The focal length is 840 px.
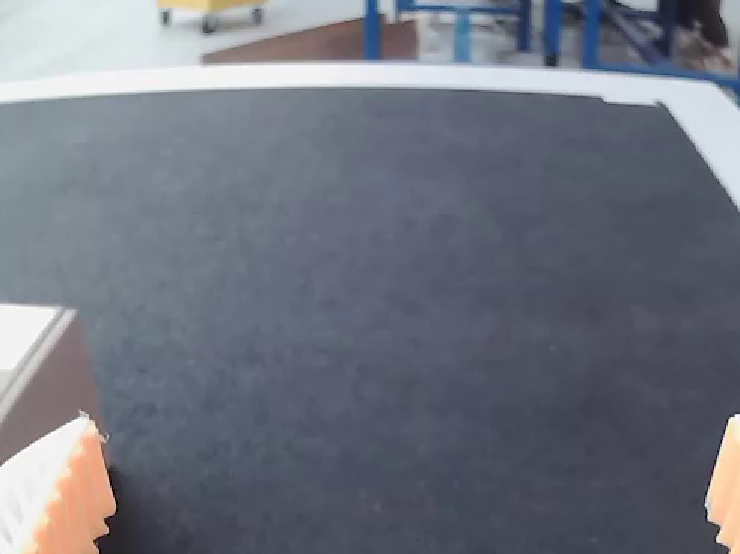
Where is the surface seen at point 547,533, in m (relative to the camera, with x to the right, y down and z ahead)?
(0.078, 0.113, 0.345)

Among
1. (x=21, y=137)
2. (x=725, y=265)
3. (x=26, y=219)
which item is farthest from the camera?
(x=21, y=137)

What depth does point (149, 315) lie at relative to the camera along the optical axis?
0.515 meters

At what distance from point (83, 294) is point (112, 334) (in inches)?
2.54

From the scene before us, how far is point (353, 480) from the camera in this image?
381mm

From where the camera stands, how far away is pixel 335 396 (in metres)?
0.440

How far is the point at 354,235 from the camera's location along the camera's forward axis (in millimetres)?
612

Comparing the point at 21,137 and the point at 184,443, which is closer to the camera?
the point at 184,443

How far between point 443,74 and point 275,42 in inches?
98.20

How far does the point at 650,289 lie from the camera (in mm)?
538

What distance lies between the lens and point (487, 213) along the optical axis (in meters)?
0.646

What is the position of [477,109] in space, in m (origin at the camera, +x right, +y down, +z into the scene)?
(0.116, -0.185, 0.891)

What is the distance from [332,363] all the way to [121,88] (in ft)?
2.345

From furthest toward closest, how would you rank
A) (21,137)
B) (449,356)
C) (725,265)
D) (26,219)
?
(21,137) → (26,219) → (725,265) → (449,356)

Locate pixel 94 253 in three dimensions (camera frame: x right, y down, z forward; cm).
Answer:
(-20.8, -1.9, 59.5)

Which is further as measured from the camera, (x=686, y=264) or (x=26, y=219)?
(x=26, y=219)

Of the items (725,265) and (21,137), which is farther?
(21,137)

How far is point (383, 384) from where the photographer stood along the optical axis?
1.469ft

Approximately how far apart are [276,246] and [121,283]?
11.7cm

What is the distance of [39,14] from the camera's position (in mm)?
6176

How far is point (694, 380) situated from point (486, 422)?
0.429ft

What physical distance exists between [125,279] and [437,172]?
29.6cm

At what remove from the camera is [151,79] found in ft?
3.475
